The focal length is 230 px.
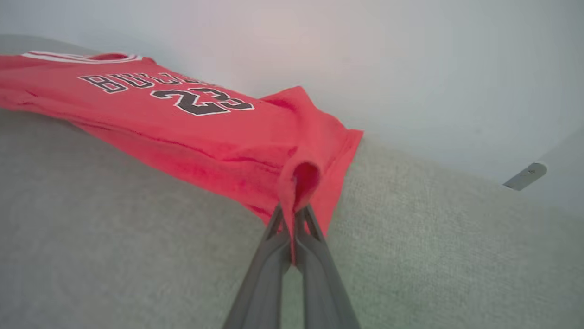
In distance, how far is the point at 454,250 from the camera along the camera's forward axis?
0.19 meters

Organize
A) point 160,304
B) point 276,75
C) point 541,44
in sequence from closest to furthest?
point 160,304, point 541,44, point 276,75

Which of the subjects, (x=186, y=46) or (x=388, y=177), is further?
(x=186, y=46)

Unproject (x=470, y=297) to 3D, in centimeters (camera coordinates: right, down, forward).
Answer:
(13.5, 10.1, 16.9)

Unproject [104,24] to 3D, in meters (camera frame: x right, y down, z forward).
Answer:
(-0.395, -0.294, 0.458)

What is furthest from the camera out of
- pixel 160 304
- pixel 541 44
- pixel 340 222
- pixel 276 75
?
pixel 276 75

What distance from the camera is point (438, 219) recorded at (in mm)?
209

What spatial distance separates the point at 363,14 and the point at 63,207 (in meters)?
0.38

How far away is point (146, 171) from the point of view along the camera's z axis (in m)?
0.20

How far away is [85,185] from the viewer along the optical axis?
19.0 centimetres

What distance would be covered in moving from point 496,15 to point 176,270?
401 mm

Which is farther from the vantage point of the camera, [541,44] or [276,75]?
[276,75]

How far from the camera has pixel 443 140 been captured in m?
0.39

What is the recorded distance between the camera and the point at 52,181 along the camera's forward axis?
0.19 m

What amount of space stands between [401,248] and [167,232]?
18.5 centimetres

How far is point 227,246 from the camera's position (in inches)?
6.71

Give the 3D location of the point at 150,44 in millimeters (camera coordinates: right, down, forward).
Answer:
(-289, -245, 457)

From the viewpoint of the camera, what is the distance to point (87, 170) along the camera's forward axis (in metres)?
0.20

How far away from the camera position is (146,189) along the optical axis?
0.630 ft

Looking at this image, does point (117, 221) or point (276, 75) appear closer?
point (117, 221)

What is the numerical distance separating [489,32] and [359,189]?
9.72 inches

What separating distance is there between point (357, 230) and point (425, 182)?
10.3cm

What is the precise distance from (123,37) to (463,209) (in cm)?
65.9
